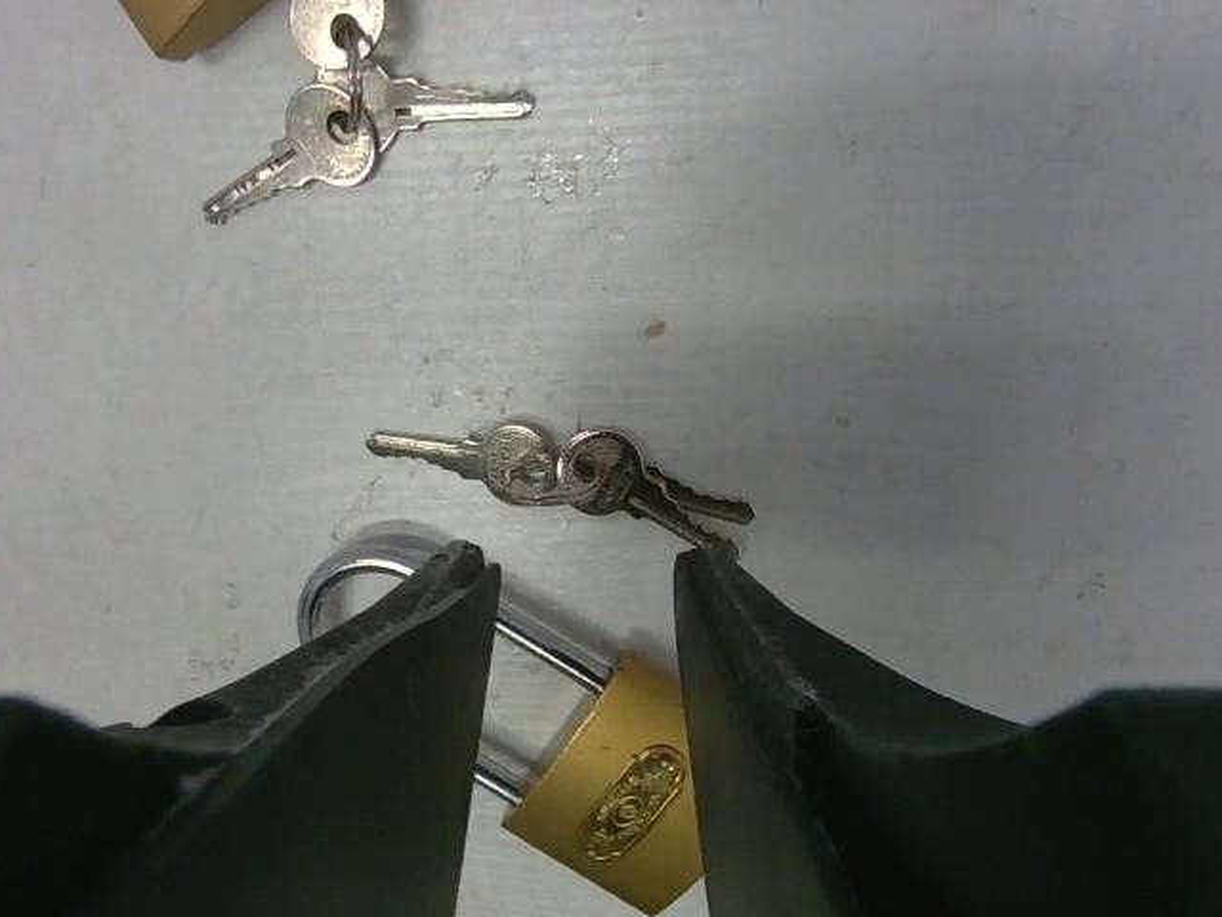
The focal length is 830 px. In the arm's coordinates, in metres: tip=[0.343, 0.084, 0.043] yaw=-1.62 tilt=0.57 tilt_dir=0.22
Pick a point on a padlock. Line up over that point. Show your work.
Padlock: pixel (600, 812)
Going straight down, the gripper lands at: (609, 493)
Error right in the picture ≈ 0.000 m
Error up in the picture ≈ -0.075 m
Picture right, in the arm's axes = (cos(yaw), sin(yaw)) = (cos(-1.62), sin(-1.62)) = (-0.049, -0.999)
Picture up, in the arm's axes = (-sin(yaw), cos(yaw)) = (0.999, -0.049)
Move = error right · picture right + error up · picture up = 0.000 · (-0.049, -0.999) + (-0.075) · (0.999, -0.049) = (-0.075, 0.004) m
New position = tip + move = (0.343, 0.084) + (-0.075, 0.004) = (0.268, 0.088) m
Length of the move = √((-0.075)² + 0.004²) = 0.075 m
Lined up before moving (within 0.02 m)? 0.075 ≥ 0.02, so no
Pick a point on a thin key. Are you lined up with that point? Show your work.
Thin key: pixel (403, 104)
Going straight down, the gripper lands at: (609, 493)
Error right in the picture ≈ -0.041 m
Error up in the picture ≈ 0.079 m
Picture right, in the arm's axes = (cos(yaw), sin(yaw)) = (cos(-1.62), sin(-1.62)) = (-0.049, -0.999)
Picture up, in the arm's axes = (-sin(yaw), cos(yaw)) = (0.999, -0.049)
Move = error right · picture right + error up · picture up = -0.041 · (-0.049, -0.999) + 0.079 · (0.999, -0.049) = (0.081, 0.037) m
New position = tip + move = (0.343, 0.084) + (0.081, 0.037) = (0.424, 0.121) m
Length of the move = √(0.081² + 0.037²) = 0.089 m
Lined up (within 0.02 m)? 0.089 ≥ 0.02, so no
